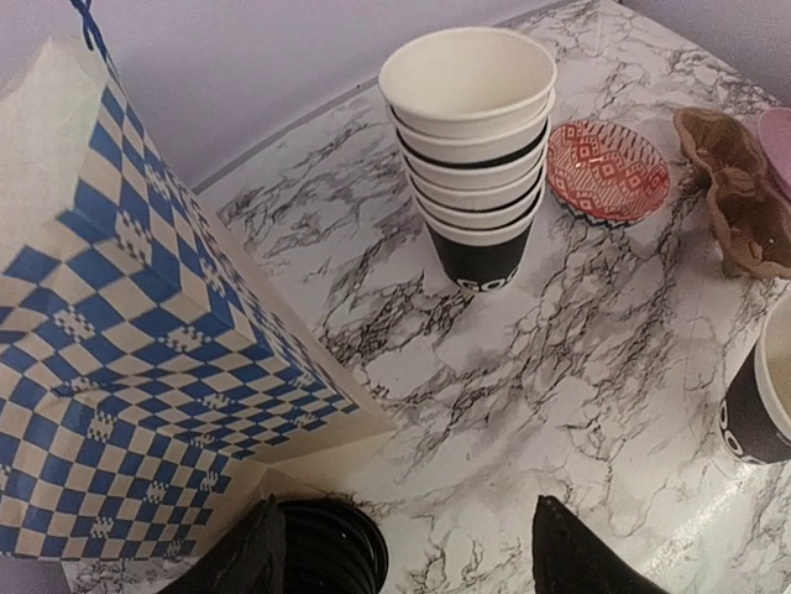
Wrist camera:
### With the picture turned half a revolution, where would the gripper lie relative to the cup at [478, 259], left or right?
A) right B) left
A

### To bring the blue-and-white checked paper bag at [161, 376] to the middle of the view, should the image content be dragged right or left?
A) right B) left
A

### Is the horizontal gap from the blue-and-white checked paper bag at [161, 376] to the left edge bigger than half the image width?
A) no B) yes
A

